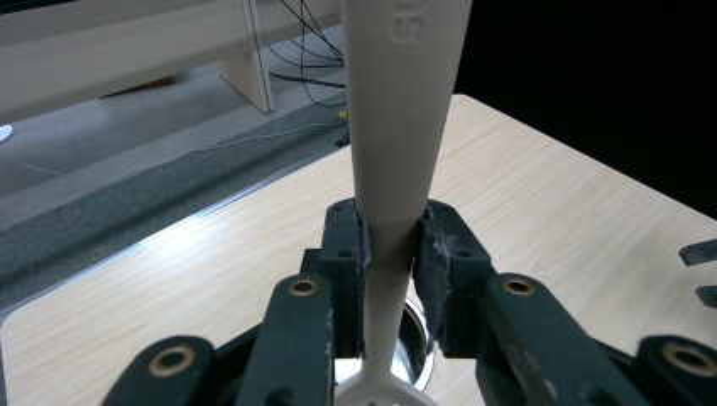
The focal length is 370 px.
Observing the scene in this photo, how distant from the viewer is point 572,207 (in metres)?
0.53

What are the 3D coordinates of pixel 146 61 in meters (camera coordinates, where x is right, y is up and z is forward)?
(-0.743, 0.496, 1.275)

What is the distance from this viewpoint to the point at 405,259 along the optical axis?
11.0 centimetres

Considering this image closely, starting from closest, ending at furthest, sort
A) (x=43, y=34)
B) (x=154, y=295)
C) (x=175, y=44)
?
(x=154, y=295), (x=43, y=34), (x=175, y=44)

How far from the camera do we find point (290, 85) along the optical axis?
1.89 meters

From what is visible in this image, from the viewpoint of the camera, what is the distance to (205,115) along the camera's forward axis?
1683mm

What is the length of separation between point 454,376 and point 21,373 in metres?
0.43

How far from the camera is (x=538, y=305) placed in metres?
0.07

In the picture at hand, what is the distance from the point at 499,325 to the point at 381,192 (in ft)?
0.12

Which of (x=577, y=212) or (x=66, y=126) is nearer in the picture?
(x=577, y=212)

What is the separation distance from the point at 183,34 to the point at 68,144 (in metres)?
0.71

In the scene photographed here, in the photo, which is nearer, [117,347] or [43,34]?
[117,347]

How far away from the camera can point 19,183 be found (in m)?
1.35

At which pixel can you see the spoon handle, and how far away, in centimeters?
(398,153), 7.8 centimeters

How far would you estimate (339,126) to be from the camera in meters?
1.66

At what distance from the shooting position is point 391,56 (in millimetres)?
63

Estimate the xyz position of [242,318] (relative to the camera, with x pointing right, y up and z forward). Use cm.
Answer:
(-12.7, -12.7, 40.2)

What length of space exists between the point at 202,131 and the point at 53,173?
563 mm
